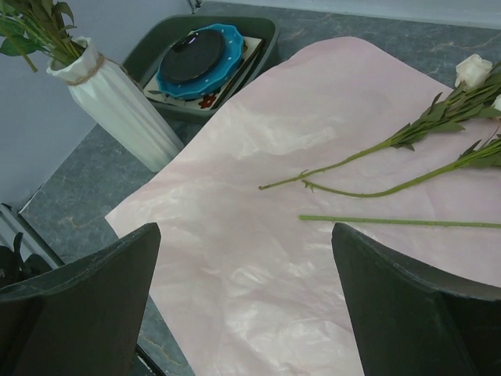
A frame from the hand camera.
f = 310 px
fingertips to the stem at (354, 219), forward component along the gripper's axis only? 15.2 cm
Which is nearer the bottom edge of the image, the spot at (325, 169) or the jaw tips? the jaw tips
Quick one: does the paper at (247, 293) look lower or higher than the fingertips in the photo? lower
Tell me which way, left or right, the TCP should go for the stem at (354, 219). right
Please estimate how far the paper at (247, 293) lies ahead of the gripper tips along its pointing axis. 8.0 cm
